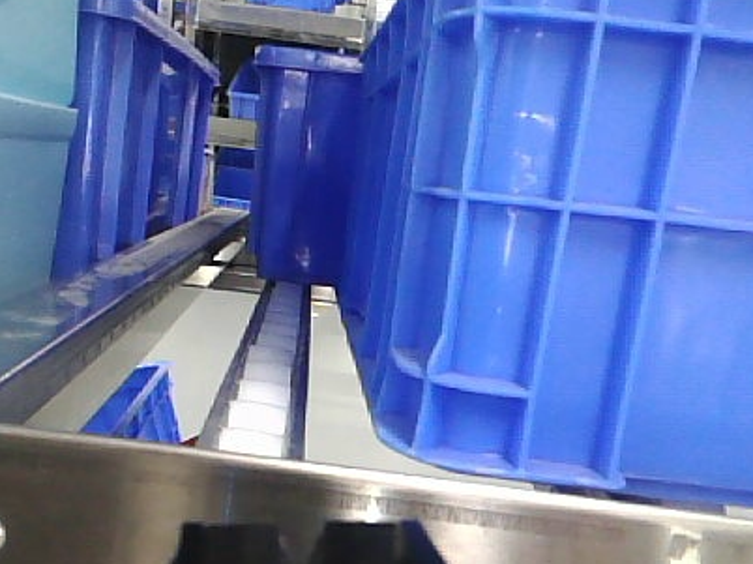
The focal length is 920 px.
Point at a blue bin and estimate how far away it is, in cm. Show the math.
Location: (310, 85)
Endpoints: (305, 281), (308, 51)
Apparent size = sqrt((308 - 305)**2 + (281 - 51)**2) = 230 px
Real size ~ 17.1 cm
Depth = focal length * real size / apparent size = 920 * 17.1 / 230 = 68.4 cm
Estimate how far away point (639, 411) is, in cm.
28.4
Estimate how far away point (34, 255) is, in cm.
50.6
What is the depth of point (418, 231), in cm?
29.9
